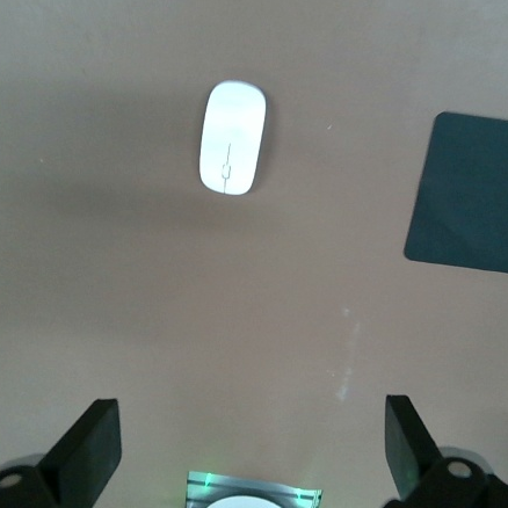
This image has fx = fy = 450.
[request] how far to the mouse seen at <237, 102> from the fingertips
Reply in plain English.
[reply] Close to 336 millimetres.
